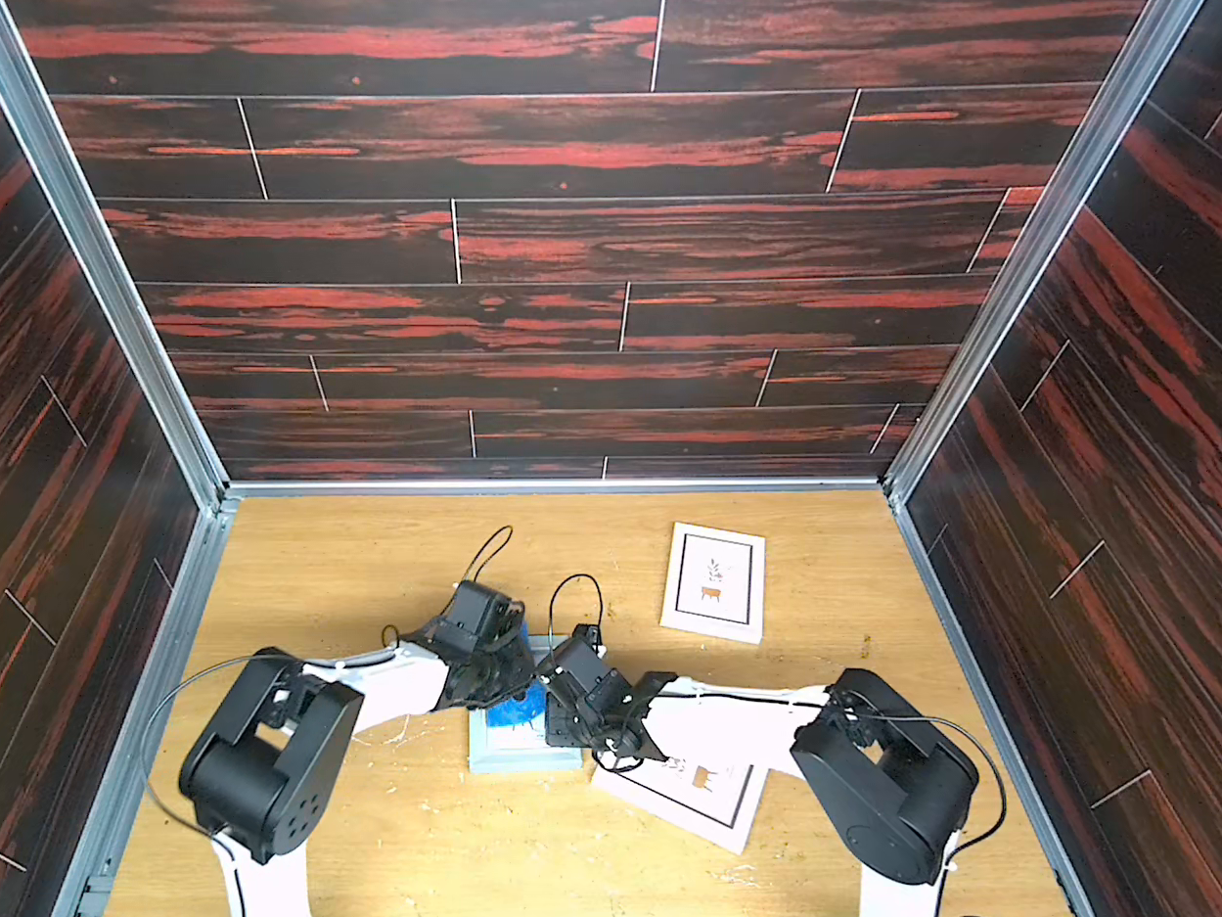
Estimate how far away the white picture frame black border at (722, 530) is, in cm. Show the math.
Edge pixels: (675, 521), (768, 539)
Physical size ≈ 14.5 cm
Apparent size = √((768 - 675)² + (539 - 521)²) = 95 px
Focal length ≈ 720 px
Depth = focal length · physical size / apparent size = 720 · 14.5 / 95 = 109.9 cm
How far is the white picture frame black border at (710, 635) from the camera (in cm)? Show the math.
Edge pixels: (658, 623), (762, 647)
Physical size ≈ 14.9 cm
Apparent size = √((762 - 658)² + (647 - 623)²) = 107 px
Depth = focal length · physical size / apparent size = 720 · 14.9 / 107 = 100.3 cm
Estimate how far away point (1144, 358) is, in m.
0.762
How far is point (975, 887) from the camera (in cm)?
83.2
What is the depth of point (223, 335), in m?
1.018
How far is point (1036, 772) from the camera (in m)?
0.946
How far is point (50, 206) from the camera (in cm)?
85.7
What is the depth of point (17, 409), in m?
0.794
